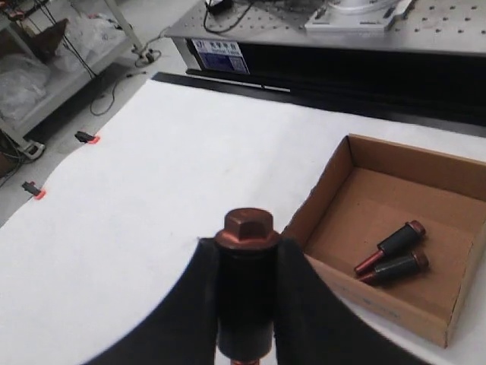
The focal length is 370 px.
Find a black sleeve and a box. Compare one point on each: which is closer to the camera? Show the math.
Black sleeve: pixel (245, 293), depth ≈ 10.3 cm
Box: pixel (326, 221), depth ≈ 40.0 cm
Depths: 10.3 < 40.0
Closer: black sleeve
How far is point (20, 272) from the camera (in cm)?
52.5
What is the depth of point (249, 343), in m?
0.107
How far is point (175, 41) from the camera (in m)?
0.743
